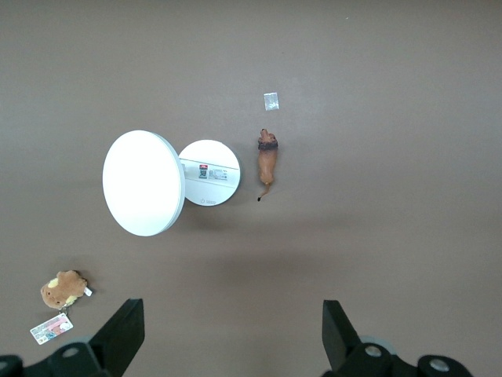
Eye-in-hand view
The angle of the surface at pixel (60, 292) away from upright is 72°.
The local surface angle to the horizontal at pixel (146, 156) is 22°.
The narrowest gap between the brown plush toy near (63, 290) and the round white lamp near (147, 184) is 251mm.
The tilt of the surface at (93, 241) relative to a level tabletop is 0°.
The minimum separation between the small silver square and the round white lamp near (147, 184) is 99mm.
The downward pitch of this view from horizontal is 83°.
